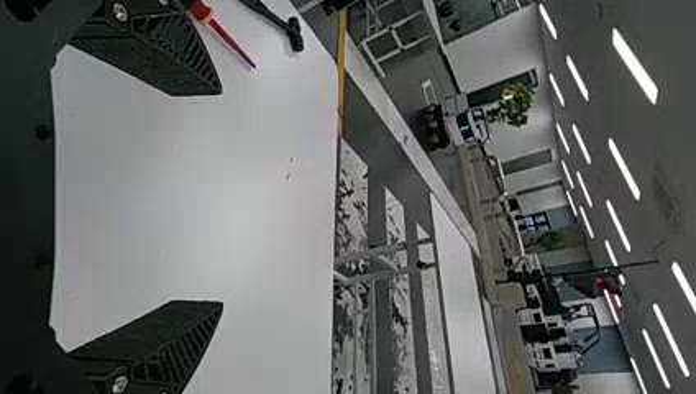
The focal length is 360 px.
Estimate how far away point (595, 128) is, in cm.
700.7
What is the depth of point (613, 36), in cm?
475.5
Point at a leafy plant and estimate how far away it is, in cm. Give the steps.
Pixel: (512, 107)
Endpoints: (505, 121), (515, 84)
Apparent size = sqrt((515 - 505)^2 + (121 - 84)^2) = 38 px
Real size: about 80.2 cm
Distance from the camera = focal length * real size / apparent size = 360 * 80.2 / 38 = 759.8 cm
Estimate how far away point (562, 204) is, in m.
11.797
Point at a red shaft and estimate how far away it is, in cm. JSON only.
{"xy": [214, 23], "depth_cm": 50.5}
